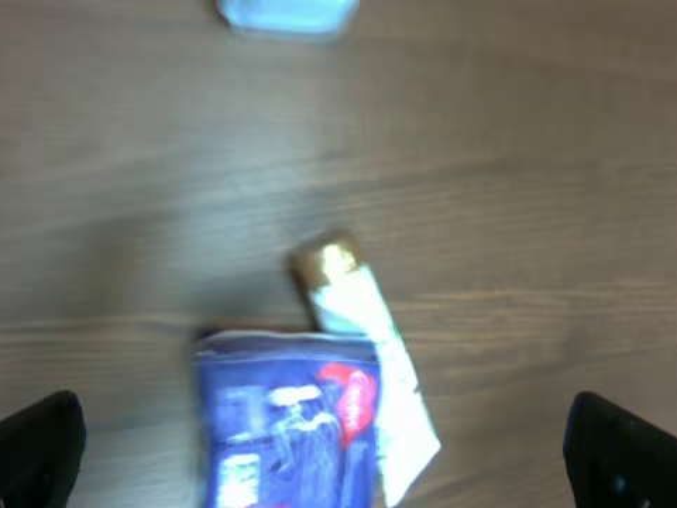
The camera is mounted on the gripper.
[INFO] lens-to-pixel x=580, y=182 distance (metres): 0.46
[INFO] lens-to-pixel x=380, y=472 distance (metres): 0.35
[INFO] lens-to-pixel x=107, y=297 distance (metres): 0.31
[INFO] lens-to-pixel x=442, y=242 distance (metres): 0.41
